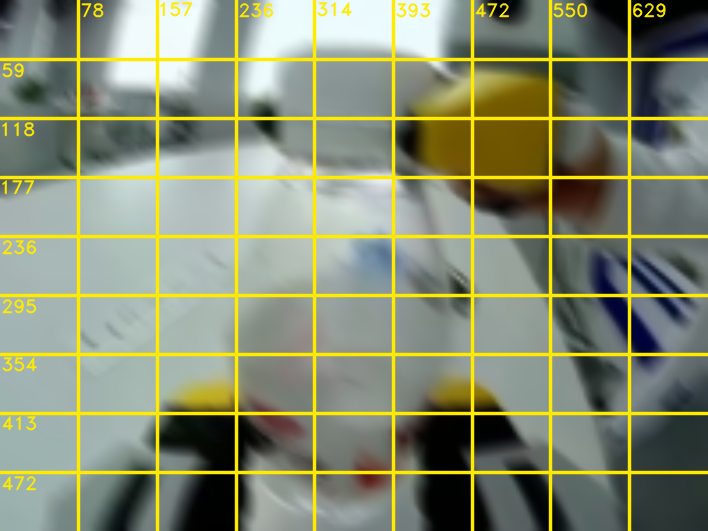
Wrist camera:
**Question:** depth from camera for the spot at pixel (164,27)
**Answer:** Approx. 2.26 m

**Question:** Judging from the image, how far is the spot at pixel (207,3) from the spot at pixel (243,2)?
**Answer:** Approx. 0.56 m

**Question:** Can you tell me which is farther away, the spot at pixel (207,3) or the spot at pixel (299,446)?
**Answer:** The spot at pixel (207,3)

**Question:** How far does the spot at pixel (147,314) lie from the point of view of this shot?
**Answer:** Approx. 0.30 m

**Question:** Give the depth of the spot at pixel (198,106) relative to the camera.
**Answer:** Approx. 2.49 m

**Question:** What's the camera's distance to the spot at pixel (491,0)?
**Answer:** Approx. 0.10 m

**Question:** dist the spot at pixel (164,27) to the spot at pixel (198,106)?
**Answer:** Approx. 1.28 m

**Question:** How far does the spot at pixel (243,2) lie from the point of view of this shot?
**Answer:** Approx. 1.96 m

